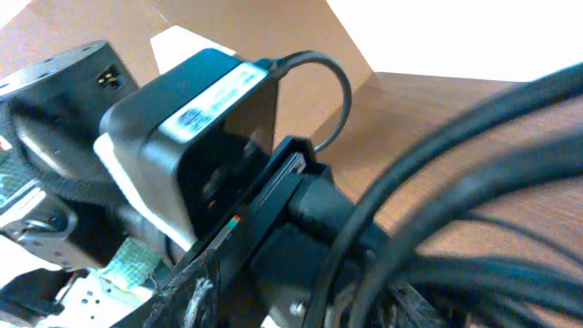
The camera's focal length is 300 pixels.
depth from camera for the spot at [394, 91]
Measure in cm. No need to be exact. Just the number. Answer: 88
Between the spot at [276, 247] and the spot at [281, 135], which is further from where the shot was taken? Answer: spot at [281, 135]
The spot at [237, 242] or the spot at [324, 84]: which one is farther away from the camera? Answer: spot at [324, 84]
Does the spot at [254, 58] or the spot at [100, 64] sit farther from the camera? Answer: spot at [254, 58]
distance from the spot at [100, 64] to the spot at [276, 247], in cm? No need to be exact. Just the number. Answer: 11
